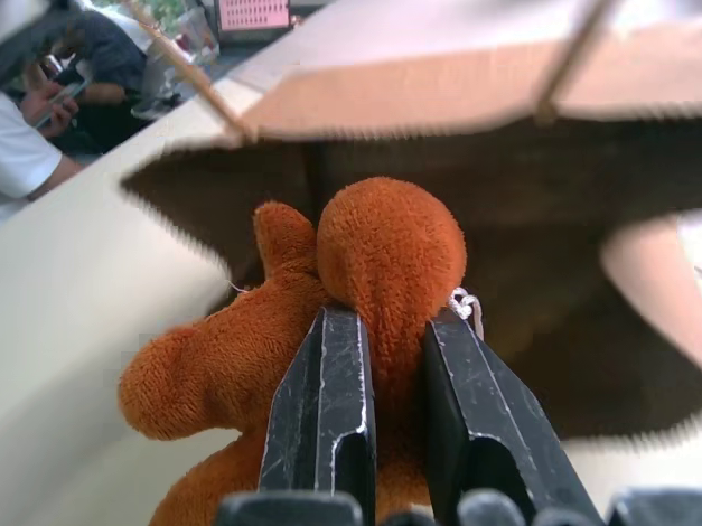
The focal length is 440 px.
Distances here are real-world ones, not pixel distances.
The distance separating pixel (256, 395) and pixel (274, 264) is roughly 3.8 cm.
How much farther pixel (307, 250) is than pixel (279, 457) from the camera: 6.3 cm.
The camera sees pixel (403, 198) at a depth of 9.2 cm.
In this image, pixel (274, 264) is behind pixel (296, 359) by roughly 5.1 cm.
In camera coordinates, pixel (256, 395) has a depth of 10.0 cm.
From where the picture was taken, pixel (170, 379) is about 10.5 cm away.
